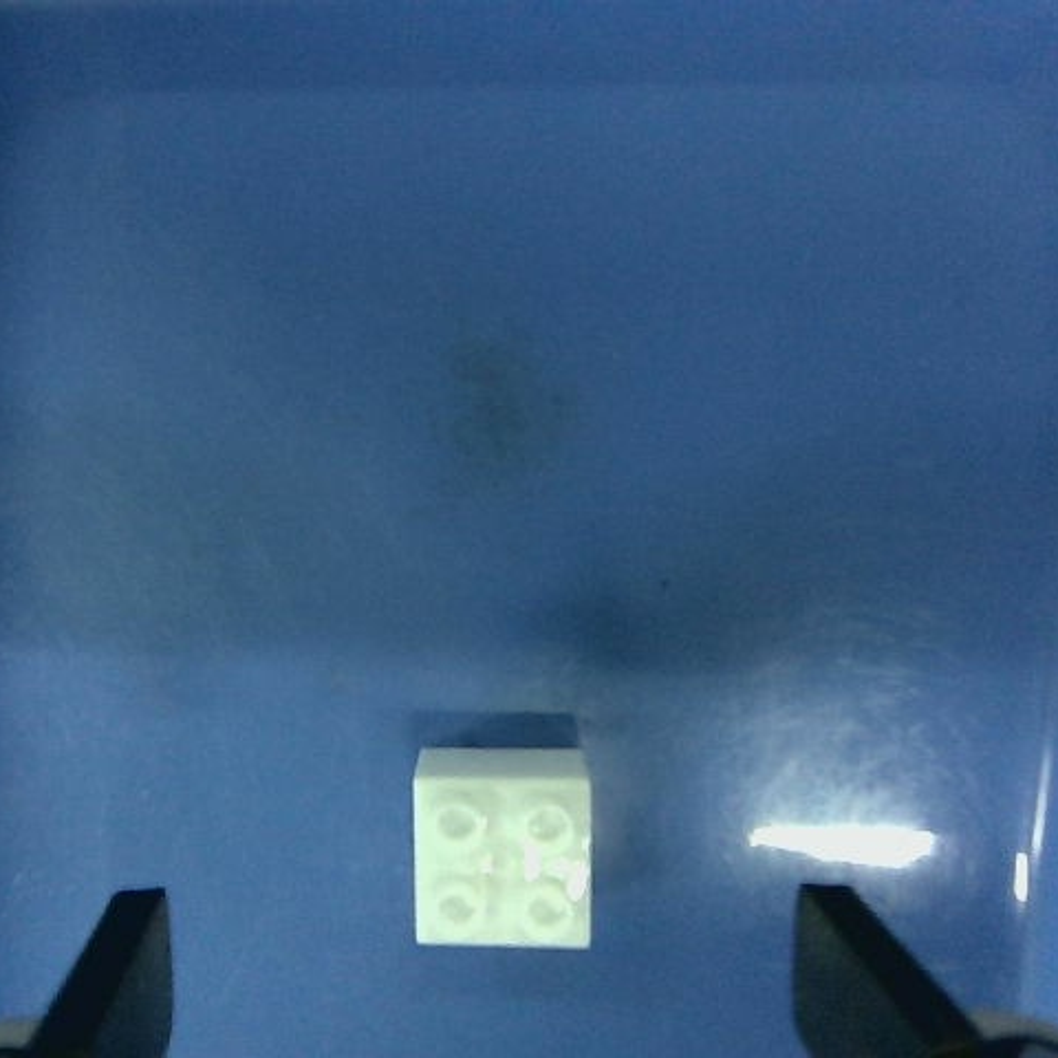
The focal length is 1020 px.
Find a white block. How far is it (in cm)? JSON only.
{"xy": [501, 814], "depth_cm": 20.2}
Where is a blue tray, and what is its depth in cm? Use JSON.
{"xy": [256, 402], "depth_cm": 21.8}
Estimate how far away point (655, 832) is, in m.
0.222
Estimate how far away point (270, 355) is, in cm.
21.6
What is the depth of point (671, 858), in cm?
22.2
